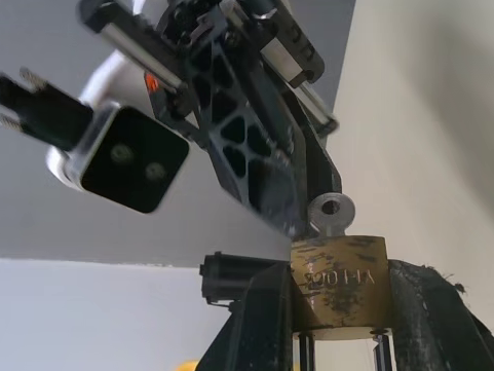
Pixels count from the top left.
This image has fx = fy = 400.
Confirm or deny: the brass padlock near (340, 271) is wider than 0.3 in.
yep

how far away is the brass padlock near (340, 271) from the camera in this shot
9.3 cm

